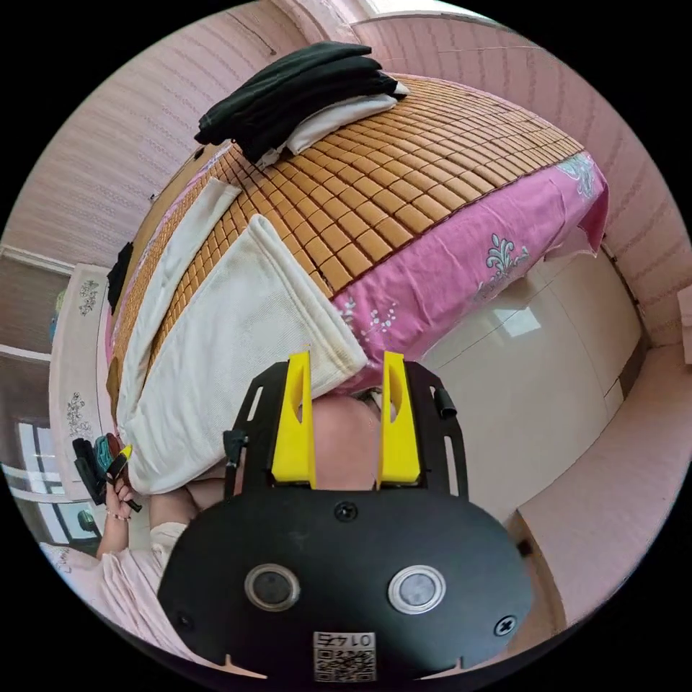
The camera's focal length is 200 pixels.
<question>From the camera, how far is pixel column 461, row 402? I need it in m. Digits only.</question>
<answer>0.556</answer>
<question>Under 0.06 m from the camera, pixel column 490, row 204? Write 1 for yes and 0 for no.</question>
<answer>0</answer>
<question>whether pixel column 367, row 305 is farther from the viewer than pixel column 256, row 293
Write 1 for yes and 0 for no.</question>
<answer>0</answer>
